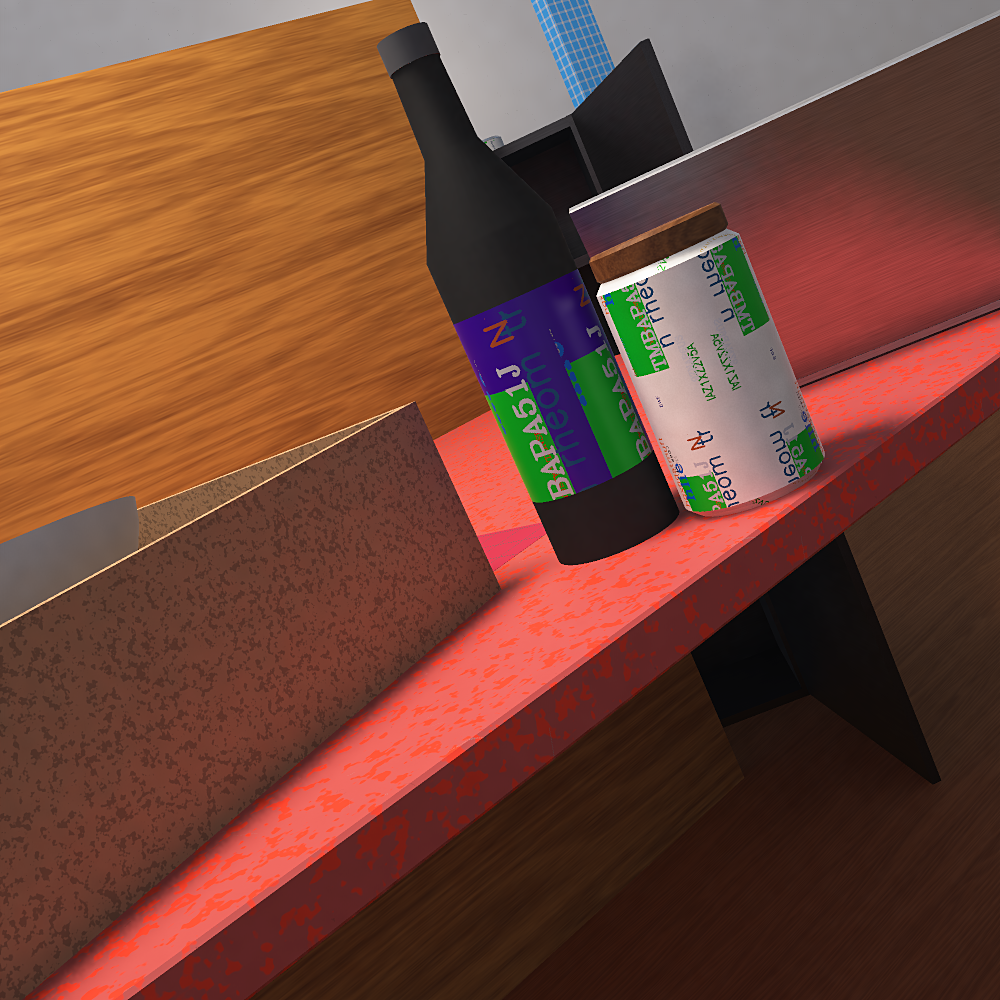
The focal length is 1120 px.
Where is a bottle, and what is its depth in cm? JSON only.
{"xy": [528, 326], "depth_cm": 59.5}
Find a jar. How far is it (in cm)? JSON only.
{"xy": [708, 364], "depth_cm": 56.9}
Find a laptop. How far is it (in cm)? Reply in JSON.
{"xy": [852, 203], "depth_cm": 75.4}
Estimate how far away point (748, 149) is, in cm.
73.6
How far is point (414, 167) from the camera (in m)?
1.594
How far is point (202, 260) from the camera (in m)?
1.409
